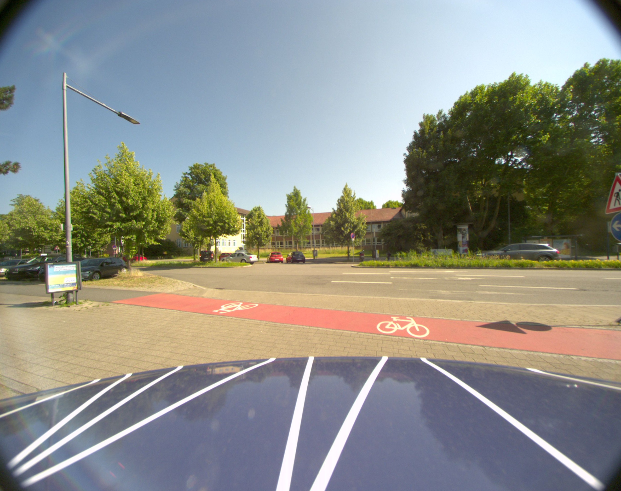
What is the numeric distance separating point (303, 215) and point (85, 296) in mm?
41676

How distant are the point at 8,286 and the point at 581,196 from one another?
5355cm

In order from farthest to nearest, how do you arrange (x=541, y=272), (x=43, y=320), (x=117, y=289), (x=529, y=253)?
(x=529, y=253) → (x=541, y=272) → (x=117, y=289) → (x=43, y=320)

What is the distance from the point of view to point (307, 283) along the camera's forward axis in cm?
1151

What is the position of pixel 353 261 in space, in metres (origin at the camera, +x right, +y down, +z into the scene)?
(4.62, 1.48, 24.35)

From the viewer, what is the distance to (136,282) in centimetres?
1264

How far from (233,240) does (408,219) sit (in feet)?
152

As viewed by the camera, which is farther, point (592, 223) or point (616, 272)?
point (592, 223)

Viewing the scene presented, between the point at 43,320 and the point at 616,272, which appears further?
the point at 616,272

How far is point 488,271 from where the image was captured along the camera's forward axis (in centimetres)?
1289

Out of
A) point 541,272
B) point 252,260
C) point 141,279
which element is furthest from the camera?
point 252,260

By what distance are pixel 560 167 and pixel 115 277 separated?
1720 inches

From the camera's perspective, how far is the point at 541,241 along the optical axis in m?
21.6

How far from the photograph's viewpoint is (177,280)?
44.3ft

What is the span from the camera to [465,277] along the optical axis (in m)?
11.5

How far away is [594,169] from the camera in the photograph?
21101 mm

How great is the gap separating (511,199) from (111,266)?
1895 inches

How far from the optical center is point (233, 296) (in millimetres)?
8861

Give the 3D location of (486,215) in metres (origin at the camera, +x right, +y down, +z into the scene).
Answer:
(26.79, -4.96, 33.50)

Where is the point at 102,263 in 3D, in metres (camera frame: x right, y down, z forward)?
(-15.41, 1.11, 16.03)

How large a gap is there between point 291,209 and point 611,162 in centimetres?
4323

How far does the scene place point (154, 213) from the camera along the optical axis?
13.7 metres

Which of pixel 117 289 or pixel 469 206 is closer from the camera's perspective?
pixel 117 289
